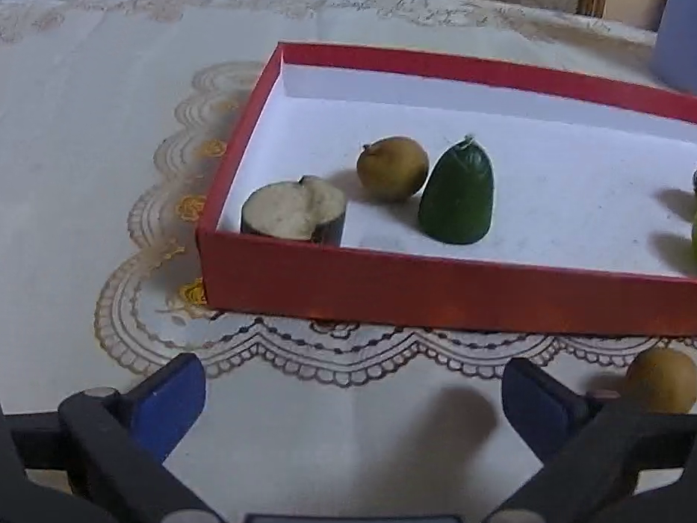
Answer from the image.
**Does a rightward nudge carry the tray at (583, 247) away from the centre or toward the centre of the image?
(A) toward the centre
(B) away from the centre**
B

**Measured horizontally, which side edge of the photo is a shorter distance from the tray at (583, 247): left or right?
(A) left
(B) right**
B

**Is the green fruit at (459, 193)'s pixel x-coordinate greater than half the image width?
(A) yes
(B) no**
A

